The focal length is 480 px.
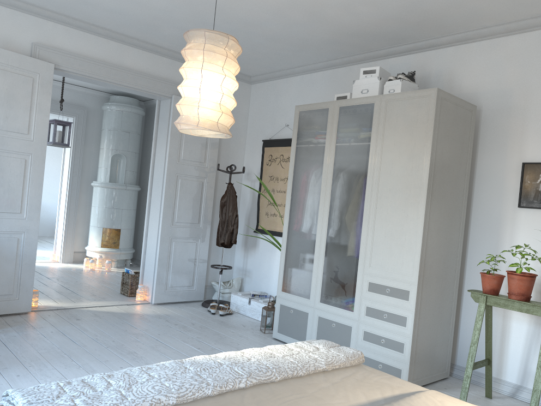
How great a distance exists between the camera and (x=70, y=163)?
7.70 m

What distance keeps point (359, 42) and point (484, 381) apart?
3.09 metres

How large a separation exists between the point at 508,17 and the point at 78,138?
634 cm

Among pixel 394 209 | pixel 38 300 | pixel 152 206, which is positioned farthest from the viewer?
pixel 152 206

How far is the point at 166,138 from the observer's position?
5.45 m

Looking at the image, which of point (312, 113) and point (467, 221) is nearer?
point (467, 221)

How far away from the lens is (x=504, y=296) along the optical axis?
3.27 metres

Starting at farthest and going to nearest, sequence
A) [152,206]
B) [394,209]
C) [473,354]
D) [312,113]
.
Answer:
1. [312,113]
2. [152,206]
3. [394,209]
4. [473,354]

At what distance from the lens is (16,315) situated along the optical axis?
4.44m

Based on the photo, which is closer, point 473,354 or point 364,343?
point 473,354

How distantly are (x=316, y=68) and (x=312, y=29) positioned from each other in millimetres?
999

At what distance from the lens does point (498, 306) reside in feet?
10.6

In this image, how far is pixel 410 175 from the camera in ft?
11.6

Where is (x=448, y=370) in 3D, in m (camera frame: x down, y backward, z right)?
(1.33, -3.81, 1.41)

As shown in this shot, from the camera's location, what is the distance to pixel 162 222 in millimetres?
5378

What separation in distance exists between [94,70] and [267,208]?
2390 millimetres

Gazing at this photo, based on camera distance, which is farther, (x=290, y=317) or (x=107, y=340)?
(x=290, y=317)

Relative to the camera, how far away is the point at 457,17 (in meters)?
3.75

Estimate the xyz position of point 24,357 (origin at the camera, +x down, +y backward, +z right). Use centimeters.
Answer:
(108, -338, -173)

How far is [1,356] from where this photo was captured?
335cm

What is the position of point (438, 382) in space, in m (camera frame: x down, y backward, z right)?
(1.38, -3.71, 1.30)

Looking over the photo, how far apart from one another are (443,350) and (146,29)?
393 cm

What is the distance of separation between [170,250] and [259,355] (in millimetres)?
3665
